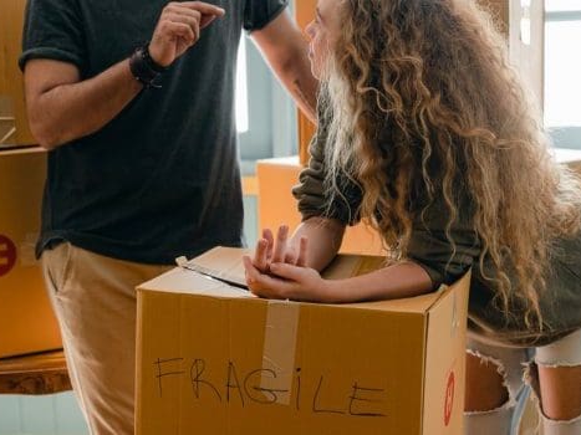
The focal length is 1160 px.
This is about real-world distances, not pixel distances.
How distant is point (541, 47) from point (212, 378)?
1.19 meters

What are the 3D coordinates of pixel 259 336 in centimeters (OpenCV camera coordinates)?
(-3, 13, 123)

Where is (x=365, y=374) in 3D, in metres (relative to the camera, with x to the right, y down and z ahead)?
(0.08, 0.16, 1.21)

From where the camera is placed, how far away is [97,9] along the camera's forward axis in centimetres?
176

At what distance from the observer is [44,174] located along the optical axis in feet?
6.74

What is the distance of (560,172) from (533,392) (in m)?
0.32

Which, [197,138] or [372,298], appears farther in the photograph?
[197,138]

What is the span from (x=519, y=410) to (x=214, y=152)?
0.62 metres

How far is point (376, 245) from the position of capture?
2112 millimetres

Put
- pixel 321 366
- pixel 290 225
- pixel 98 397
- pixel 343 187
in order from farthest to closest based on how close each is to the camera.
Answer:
pixel 290 225, pixel 98 397, pixel 343 187, pixel 321 366

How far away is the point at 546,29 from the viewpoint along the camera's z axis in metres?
3.49

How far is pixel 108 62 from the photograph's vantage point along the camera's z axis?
1781mm

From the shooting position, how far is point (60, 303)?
6.06 feet

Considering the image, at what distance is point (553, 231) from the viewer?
5.08 ft

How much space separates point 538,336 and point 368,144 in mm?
361

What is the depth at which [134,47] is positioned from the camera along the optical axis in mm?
1787

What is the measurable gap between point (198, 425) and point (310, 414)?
5.1 inches

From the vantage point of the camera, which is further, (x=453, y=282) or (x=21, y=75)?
(x=21, y=75)

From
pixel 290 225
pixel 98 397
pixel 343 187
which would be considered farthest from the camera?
pixel 290 225

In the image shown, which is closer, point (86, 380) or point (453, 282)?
point (453, 282)

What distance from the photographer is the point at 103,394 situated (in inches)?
72.0

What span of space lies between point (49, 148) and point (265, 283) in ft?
2.24

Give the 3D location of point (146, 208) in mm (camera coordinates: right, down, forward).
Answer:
(-225, -15, 1800)
